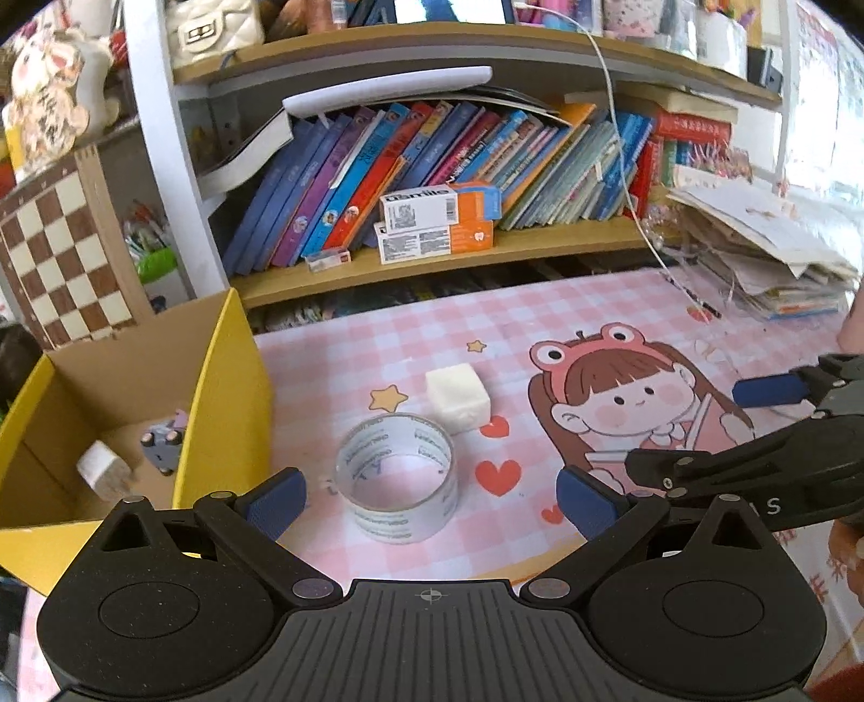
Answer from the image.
Q1. A gripper sweeps horizontally across the image from the right edge to the left edge. Which does it pass first, the bookshelf at (616, 235) or the white block at (457, 393)?
A1. The bookshelf

Q2. If the arms must not cross, with one working from the image's left and the other from its right, which object goes to the left arm, the tape roll at (388, 437) or the bookshelf at (616, 235)?
A2. The tape roll

Q3. To drag a selection box from the center of the white block at (457, 393) to the center of the bookshelf at (616, 235) in top-origin pixel coordinates, would the y displacement be negative or positive?
A3. Negative

Q4. Under the convention that brightness falls off with distance from the lens in a depth image, which object shows up more brightly, the tape roll at (388, 437) or the bookshelf at (616, 235)?
A4. The tape roll

